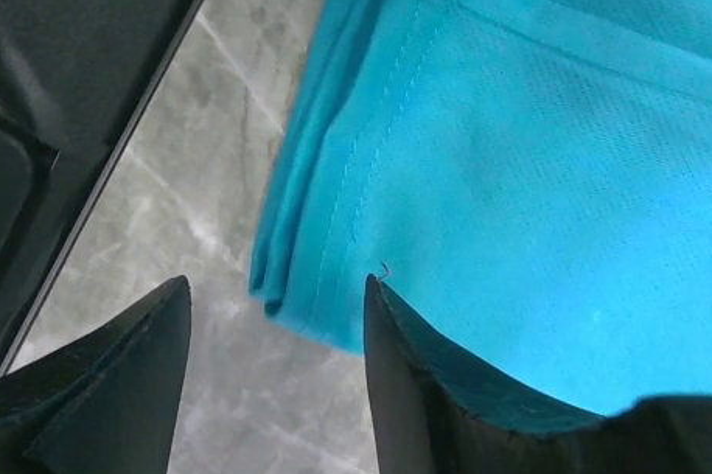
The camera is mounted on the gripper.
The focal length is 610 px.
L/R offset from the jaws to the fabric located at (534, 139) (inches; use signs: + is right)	2.6
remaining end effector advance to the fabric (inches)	1.3
